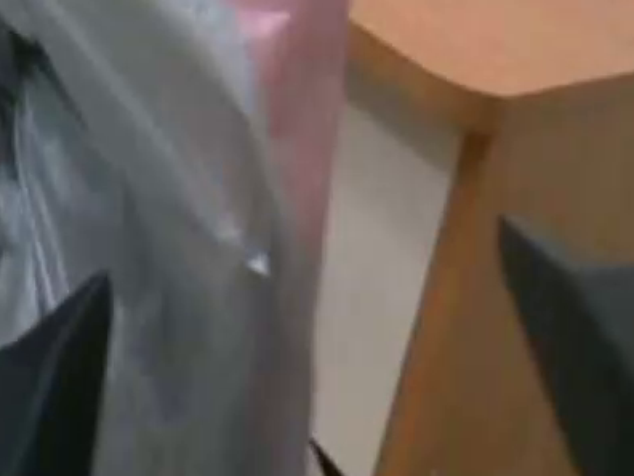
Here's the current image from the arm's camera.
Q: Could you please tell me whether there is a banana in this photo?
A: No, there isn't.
Q: distance from the spot at pixel column 409, row 156 to the spot at pixel column 380, row 399, in mm? No need to be exact. Digits only.
A: 88
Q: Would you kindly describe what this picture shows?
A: It is a blurry close-up of shiny, greyish plastic with a pink strip on the left, a piece of wooden furniture on the right, and dark gripper fingers at both sides.
Q: How far from the spot at pixel column 466, row 379 is the spot at pixel column 405, row 181, in mm? No need to be exact. Digits only.
A: 85
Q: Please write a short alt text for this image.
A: Blurry close-up of shiny plastic beside wooden furniture
Q: What distance is there between the spot at pixel column 401, row 82 and the point seen at column 519, row 29, in mm? No need to be exact. Digits only.
A: 105
Q: For the log: distance between the spot at pixel column 481, row 414 and the spot at pixel column 380, row 316, in mm? No need to be exact. Digits only.
A: 82
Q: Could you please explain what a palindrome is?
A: A palindrome is a word or phrase that reads the same forwards and backwards, such as "level".
